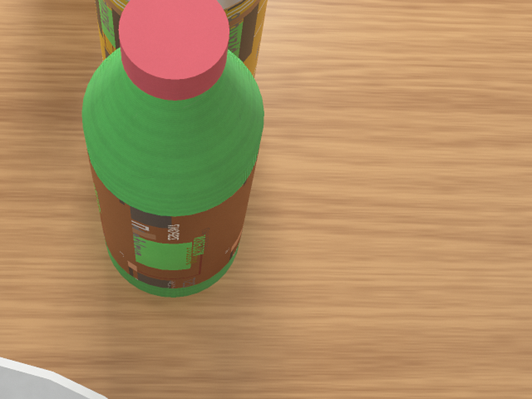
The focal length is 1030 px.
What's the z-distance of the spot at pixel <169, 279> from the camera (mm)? 408 millimeters
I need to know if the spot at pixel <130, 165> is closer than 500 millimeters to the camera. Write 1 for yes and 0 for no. 1
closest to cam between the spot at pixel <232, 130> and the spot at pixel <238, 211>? The spot at pixel <232, 130>
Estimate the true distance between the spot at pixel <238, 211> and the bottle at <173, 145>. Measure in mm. 70 millimeters
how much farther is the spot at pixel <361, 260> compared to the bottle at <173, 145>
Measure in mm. 143 millimeters
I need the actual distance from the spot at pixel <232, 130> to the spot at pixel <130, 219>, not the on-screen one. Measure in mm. 58 millimeters
